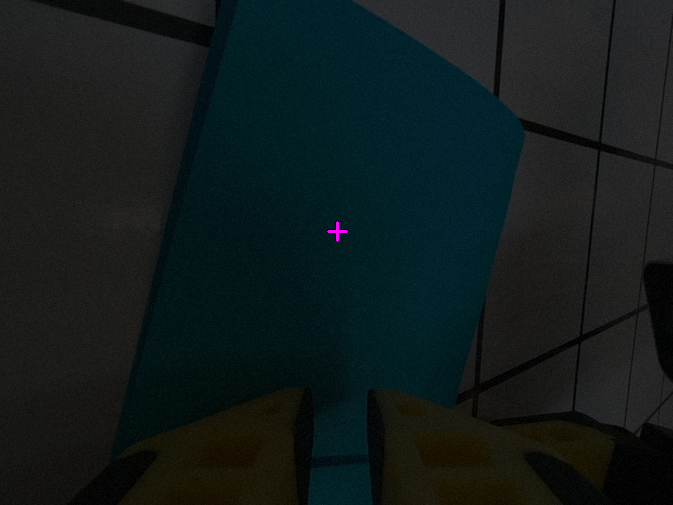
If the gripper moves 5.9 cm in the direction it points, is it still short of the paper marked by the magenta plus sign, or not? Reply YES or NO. NO
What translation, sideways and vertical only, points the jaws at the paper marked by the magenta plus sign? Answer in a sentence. I'd say 0.1 cm left and 3.2 cm up.
